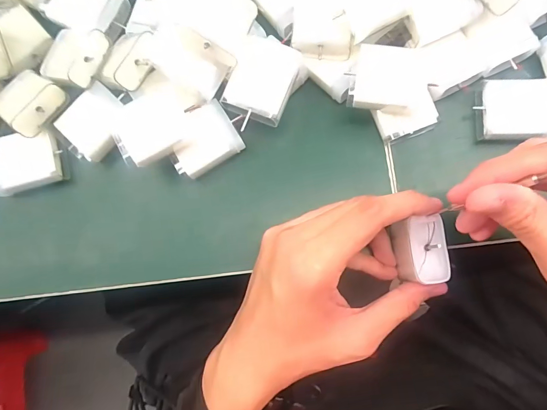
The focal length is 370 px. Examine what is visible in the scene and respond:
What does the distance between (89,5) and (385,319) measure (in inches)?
12.50

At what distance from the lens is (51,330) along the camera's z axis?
1057 mm

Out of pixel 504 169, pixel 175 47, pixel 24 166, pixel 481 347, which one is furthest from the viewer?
pixel 481 347

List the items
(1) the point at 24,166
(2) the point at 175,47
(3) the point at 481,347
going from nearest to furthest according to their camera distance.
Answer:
(2) the point at 175,47
(1) the point at 24,166
(3) the point at 481,347

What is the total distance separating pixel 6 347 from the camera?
0.922 m

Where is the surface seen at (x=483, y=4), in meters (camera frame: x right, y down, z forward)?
(0.141, -0.135, 0.244)

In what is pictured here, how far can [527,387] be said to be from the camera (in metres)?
0.370

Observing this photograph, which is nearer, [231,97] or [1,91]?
[231,97]

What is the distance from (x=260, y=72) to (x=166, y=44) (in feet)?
0.215

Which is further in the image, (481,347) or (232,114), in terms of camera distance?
(481,347)

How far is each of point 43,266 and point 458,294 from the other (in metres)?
0.415

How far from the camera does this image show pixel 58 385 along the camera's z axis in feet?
3.432

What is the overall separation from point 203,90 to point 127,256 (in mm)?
134

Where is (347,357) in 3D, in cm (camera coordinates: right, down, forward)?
(4.5, 9.2, 21.8)

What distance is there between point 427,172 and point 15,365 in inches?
42.95

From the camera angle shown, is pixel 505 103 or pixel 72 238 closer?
pixel 505 103

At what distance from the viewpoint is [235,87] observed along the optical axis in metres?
0.258

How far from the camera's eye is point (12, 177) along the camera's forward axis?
284mm

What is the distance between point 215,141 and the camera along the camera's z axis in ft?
0.882

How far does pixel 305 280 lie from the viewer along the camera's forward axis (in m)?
0.197

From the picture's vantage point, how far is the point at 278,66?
255 mm

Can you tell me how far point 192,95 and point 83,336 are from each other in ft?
3.726

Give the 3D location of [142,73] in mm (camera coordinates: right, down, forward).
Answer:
(-91, -92, 268)
